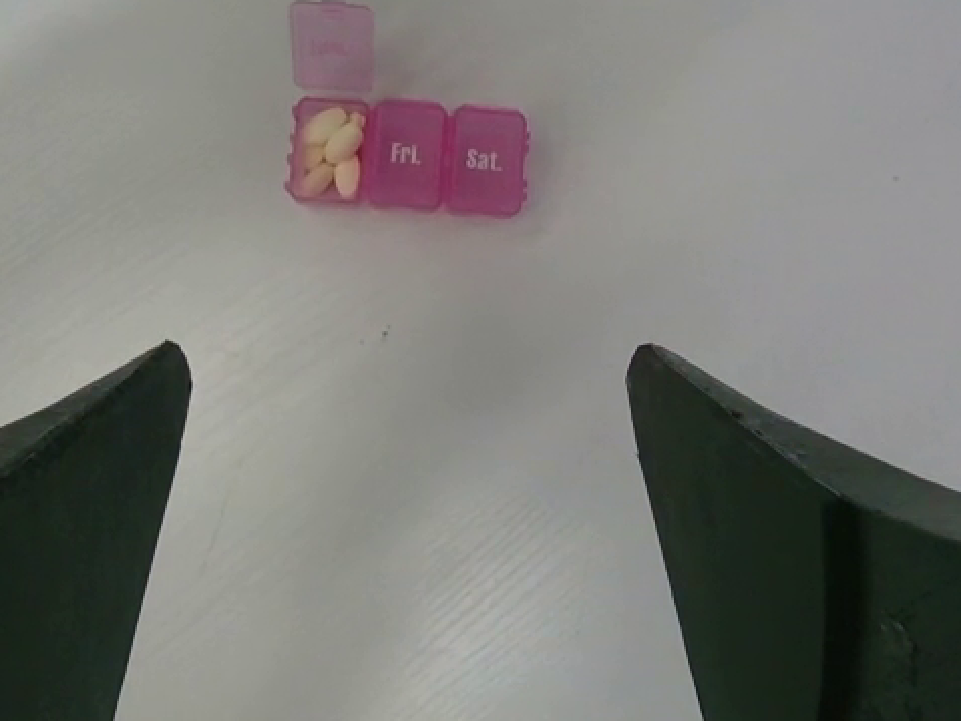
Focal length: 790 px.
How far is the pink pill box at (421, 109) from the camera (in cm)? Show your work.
True span ≈ 8.2 cm
Opposite edges: (298, 101), (522, 117)
Span in the image = √((522 - 298)² + (117 - 101)²) = 225 px
Distance = focal length · true span / span in the image = 790 · 8.2 / 225 = 28.8 cm
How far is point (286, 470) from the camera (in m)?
0.291
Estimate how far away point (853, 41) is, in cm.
32.0
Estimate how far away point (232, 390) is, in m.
0.294
